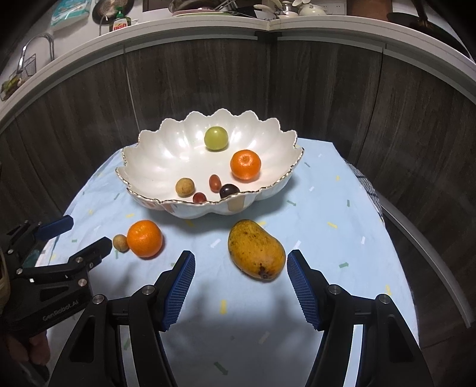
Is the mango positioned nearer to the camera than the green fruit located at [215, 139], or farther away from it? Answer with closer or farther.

closer

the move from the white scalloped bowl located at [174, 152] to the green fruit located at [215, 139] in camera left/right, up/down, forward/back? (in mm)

84 to the right, 19 up and 10 back

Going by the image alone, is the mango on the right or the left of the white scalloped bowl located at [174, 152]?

right

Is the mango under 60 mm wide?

yes

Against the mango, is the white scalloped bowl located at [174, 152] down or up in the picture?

up

